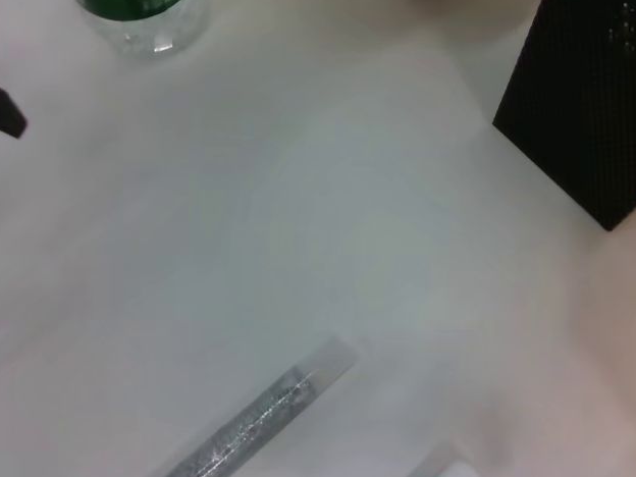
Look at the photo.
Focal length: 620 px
> the depth at pixel (610, 468)? (Unit: mm) Answer in a sentence.
Its depth is about 230 mm.
> Tell me the distance between pixel (369, 444) and pixel (610, 468). (Unit: mm) Tell me briefly.
Estimated: 89 mm.
> What depth would a depth sensor at the camera report for pixel (447, 78)? (Unit: mm) Tell me briefly.
About 299 mm.
> Is pixel (41, 322) in excess of 560 mm from the lens? Write 1 for yes and 0 for no.
0
